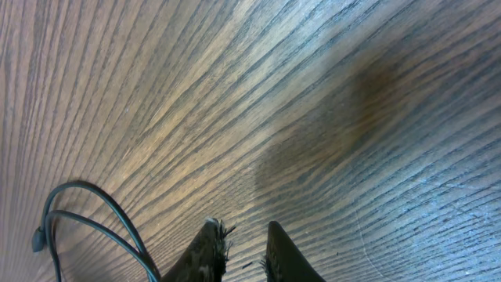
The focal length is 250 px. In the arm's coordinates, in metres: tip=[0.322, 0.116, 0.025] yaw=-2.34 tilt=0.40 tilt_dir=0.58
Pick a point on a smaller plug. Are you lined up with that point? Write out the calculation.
Smaller plug: pixel (39, 235)
Where the gripper would land: (275, 188)
Gap right in the image ≈ -0.244 m
Gap up in the image ≈ -0.113 m
Image right, in the arm's axes = (cos(yaw), sin(yaw)) = (cos(-2.34), sin(-2.34)) = (-0.696, -0.718)
Image up, in the arm's axes = (-sin(yaw), cos(yaw)) = (0.718, -0.696)
Move = gap right × image right + gap up × image up = -0.244 × (-0.696, -0.718) + (-0.113) × (0.718, -0.696) = (0.089, 0.254) m
Target = tip + move = (0.322, 0.116) + (0.089, 0.254) = (0.411, 0.370) m
Distance to move = √(0.089² + 0.254²) = 0.269 m
Lined up (within 0.02 m)? 0.269 ≥ 0.02, so no
